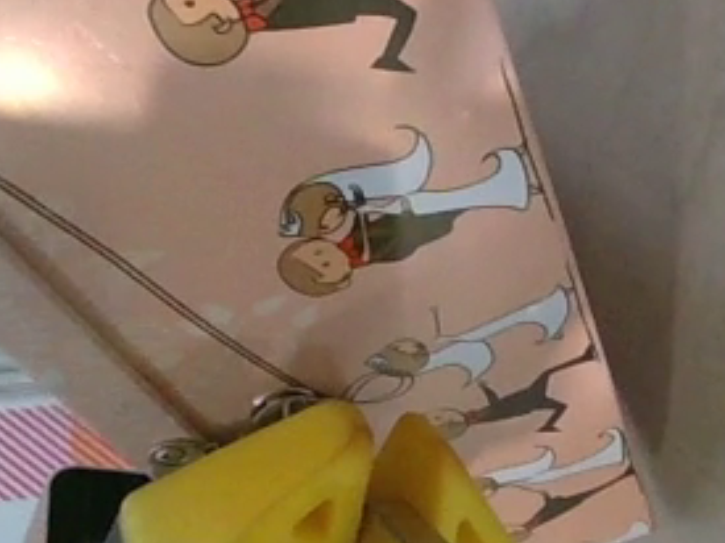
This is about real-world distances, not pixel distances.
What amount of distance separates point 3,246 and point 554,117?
221 millimetres

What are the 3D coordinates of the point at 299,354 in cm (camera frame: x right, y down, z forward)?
(-1.0, 1.3, 16.4)

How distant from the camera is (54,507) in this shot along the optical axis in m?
0.220

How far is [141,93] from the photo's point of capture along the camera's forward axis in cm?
12.3

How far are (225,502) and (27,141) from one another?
0.053 meters

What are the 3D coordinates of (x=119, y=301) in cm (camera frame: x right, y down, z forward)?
(-3.4, 0.4, 14.7)

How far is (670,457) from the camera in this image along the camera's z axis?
0.268 m

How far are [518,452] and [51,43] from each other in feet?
0.416

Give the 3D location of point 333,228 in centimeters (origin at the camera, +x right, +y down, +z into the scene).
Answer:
(-0.4, -0.6, 14.6)

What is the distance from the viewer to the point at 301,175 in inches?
5.43

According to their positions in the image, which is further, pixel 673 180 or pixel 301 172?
pixel 673 180

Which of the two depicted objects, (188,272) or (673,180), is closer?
(188,272)

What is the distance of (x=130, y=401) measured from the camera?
16.3 cm

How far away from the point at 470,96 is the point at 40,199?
0.056 meters

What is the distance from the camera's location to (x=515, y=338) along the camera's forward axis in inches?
6.91

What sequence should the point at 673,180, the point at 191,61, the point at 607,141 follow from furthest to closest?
the point at 607,141, the point at 673,180, the point at 191,61

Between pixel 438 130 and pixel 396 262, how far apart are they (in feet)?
0.081

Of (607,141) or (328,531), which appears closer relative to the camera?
(328,531)

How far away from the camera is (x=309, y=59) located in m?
0.124

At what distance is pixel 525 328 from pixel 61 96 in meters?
0.087

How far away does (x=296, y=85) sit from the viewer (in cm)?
12.7

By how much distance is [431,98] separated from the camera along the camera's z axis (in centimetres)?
13.3

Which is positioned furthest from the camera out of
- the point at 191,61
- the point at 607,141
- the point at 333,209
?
the point at 607,141
